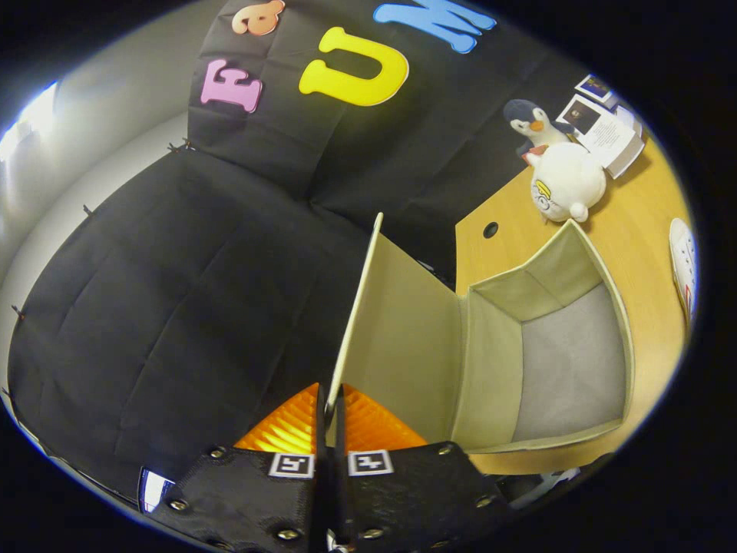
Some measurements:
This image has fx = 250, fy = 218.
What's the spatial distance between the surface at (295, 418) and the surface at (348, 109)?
35.0 inches

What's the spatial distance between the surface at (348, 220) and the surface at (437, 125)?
22.6 inches

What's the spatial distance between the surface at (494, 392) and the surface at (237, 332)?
25.6 inches

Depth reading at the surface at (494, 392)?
10.6 inches

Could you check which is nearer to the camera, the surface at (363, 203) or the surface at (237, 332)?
The surface at (237, 332)

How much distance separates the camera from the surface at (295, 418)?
3.7 inches

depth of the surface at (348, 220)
40.6 inches

